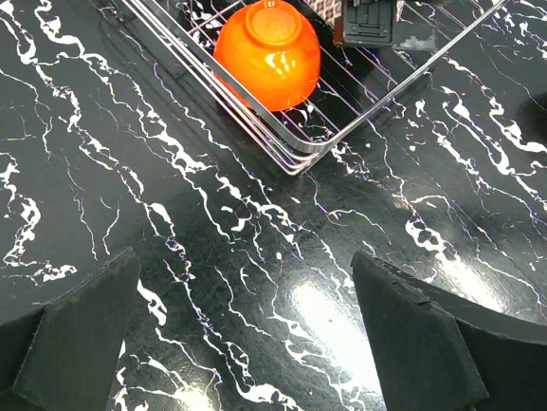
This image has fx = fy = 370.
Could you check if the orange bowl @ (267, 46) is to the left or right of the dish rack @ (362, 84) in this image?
left
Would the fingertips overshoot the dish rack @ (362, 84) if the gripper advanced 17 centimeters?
No
